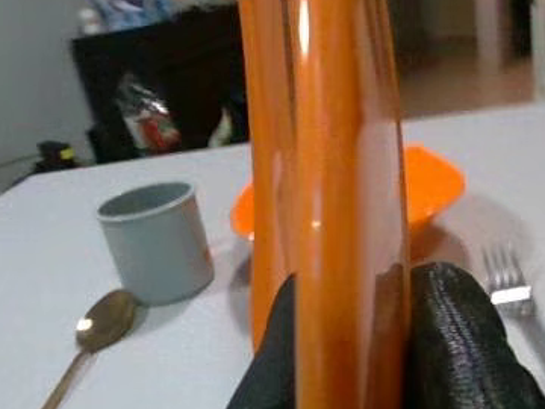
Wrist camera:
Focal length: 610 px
The gold spoon is at a depth of 456 mm.
The grey cup is approximately 72 mm in width.
The range from the camera to the grey cup is 454 mm.
